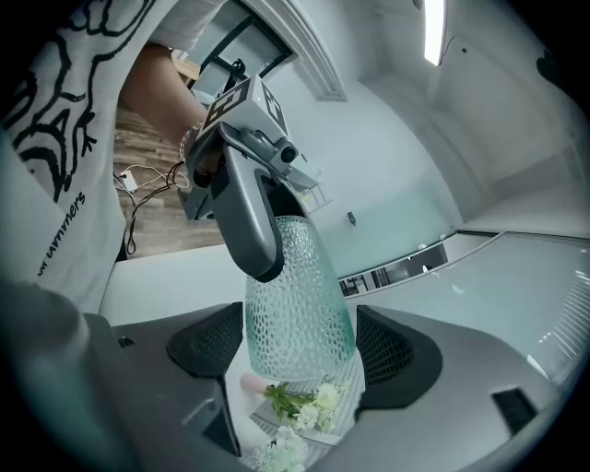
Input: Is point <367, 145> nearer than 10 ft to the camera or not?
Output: Yes
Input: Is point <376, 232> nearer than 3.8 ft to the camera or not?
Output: No
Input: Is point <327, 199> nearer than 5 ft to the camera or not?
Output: No
